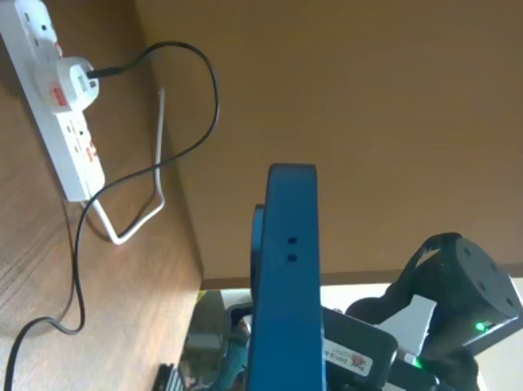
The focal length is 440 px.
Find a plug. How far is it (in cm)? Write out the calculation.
Position in the image: (69, 91)
Edge pixels: (40, 93), (92, 79)
Span in pixels = √((92 − 40)² + (93 − 79)²) = 54 px
Physical span ≈ 5.1 cm
Depth = focal length × physical span / span in pixels = 440 × 5.1 / 54 = 41.6 cm
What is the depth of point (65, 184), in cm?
48.4
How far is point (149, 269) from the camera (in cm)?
71.5
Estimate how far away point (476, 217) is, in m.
0.94
